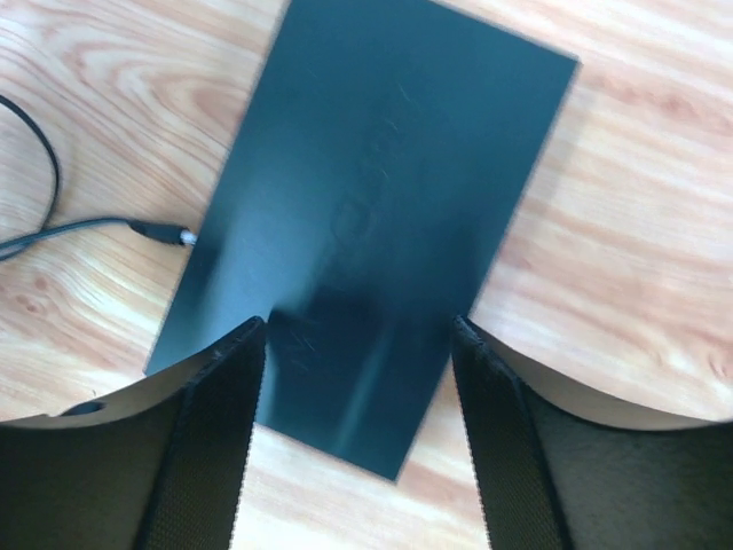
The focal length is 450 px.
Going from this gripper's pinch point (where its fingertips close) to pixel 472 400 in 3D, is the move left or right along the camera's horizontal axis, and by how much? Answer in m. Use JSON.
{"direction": "right", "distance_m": 0.033}

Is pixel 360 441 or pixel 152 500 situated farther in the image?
pixel 360 441

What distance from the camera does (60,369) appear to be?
0.611 ft

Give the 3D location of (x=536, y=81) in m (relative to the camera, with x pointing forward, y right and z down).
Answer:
(0.144, 0.057, -0.063)

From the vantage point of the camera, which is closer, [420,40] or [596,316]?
[420,40]

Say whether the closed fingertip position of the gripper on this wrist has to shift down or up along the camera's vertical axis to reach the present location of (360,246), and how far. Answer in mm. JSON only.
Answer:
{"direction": "up", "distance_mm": 29}

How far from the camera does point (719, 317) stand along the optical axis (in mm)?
170

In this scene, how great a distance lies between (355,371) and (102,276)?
0.11m

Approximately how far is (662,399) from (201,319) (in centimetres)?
17.9

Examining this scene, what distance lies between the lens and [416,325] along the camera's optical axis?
0.15 meters

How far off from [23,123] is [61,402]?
0.12 meters

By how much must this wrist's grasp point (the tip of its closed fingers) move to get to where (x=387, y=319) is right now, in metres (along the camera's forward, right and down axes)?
(0.002, 0.010, -0.005)

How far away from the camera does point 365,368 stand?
0.15 meters

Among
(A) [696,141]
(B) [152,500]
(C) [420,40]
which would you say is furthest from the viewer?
(A) [696,141]

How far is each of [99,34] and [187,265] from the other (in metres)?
0.11

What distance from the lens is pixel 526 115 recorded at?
14.5 cm

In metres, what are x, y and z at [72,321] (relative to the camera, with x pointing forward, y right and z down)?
(0.185, -0.122, 0.020)

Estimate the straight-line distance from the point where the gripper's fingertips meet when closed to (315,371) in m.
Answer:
0.02

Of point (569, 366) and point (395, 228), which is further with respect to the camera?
point (569, 366)

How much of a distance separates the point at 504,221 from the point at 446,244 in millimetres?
21

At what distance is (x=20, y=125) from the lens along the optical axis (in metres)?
0.18

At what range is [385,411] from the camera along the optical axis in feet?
0.50

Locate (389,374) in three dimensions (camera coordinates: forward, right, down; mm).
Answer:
(153, 10, 35)

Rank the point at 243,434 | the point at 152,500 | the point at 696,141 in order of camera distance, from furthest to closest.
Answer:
the point at 696,141, the point at 243,434, the point at 152,500

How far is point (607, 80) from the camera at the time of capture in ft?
0.55

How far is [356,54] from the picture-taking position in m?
0.15

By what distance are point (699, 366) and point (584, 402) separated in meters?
0.13
